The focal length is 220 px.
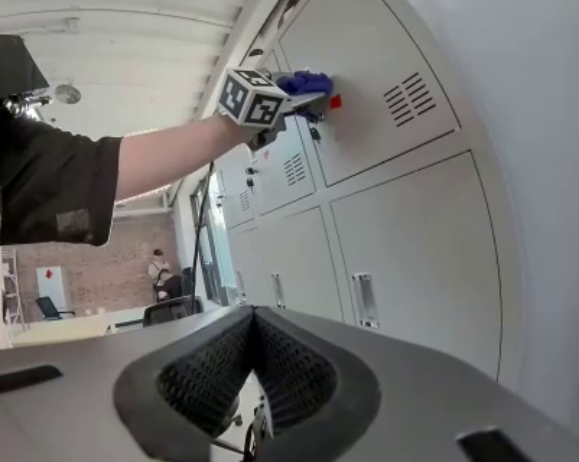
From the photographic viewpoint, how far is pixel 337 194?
420 mm

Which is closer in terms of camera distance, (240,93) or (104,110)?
(240,93)

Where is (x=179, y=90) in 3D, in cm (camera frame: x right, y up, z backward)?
(-102.0, 133.1, -164.5)

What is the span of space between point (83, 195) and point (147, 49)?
1.725 metres

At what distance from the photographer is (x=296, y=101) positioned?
0.336 m

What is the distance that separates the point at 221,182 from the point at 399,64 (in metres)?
0.757

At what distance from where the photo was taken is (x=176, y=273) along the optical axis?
11.113 ft

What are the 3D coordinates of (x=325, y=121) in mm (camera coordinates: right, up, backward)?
(77, 216, -405)

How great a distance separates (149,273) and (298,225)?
3642 millimetres

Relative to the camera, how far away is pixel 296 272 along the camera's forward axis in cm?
56.0

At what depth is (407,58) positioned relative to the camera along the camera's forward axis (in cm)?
25.3

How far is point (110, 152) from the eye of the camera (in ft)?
0.847

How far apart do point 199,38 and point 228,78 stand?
5.380ft

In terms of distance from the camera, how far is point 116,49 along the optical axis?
3.155ft

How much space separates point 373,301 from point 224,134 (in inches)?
15.54

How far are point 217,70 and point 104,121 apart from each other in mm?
1355

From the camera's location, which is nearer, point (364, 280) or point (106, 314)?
point (364, 280)

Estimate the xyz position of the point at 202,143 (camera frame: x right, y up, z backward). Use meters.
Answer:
(-0.140, 0.142, -0.319)

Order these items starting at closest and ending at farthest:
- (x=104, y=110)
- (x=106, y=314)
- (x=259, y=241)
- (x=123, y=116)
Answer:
(x=259, y=241) → (x=104, y=110) → (x=123, y=116) → (x=106, y=314)

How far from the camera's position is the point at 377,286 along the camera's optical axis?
380 mm

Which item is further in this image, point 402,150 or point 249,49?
point 249,49

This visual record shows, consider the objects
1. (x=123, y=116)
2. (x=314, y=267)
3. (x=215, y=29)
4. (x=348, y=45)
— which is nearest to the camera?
(x=348, y=45)

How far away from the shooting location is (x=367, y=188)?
36.7cm
